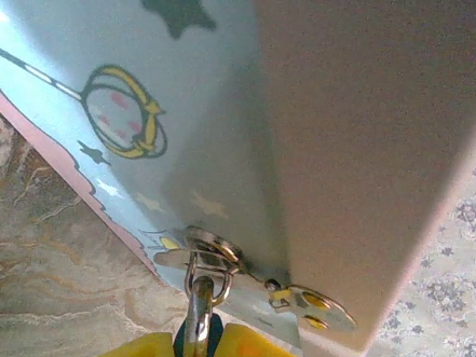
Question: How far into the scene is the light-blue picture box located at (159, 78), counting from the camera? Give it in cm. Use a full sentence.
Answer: The range from the camera to the light-blue picture box located at (159, 78) is 5.5 centimeters.

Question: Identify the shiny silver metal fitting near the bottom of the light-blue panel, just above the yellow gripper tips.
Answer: A metal latch or clasp.

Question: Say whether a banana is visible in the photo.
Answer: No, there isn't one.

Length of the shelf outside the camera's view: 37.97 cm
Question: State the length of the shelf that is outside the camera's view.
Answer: The shelf is 37.97 cm long.

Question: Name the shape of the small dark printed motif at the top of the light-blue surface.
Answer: A star.

